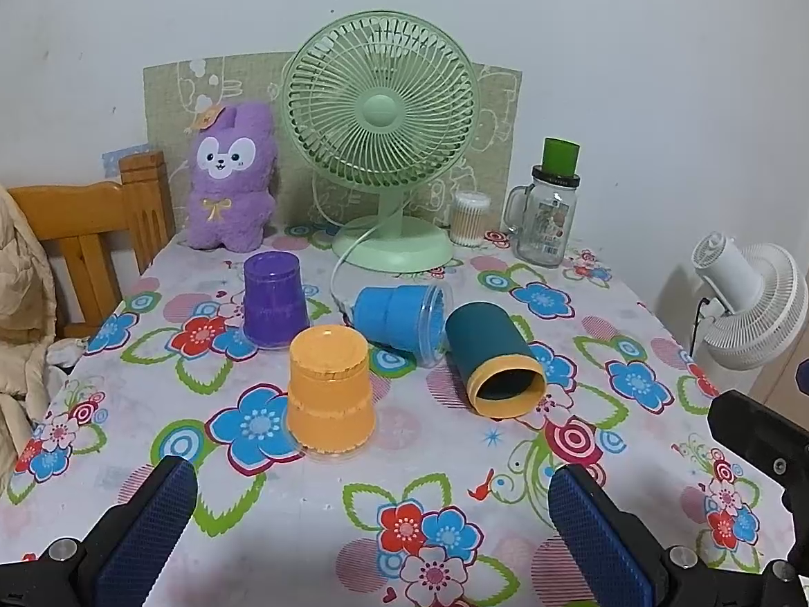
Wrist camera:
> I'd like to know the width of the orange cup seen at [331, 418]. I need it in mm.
57
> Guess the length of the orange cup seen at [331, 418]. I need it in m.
0.091
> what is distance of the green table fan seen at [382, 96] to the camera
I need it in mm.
387
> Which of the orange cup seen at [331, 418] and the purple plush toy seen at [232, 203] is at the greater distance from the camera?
purple plush toy
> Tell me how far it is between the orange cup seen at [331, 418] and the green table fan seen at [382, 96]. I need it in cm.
32.2
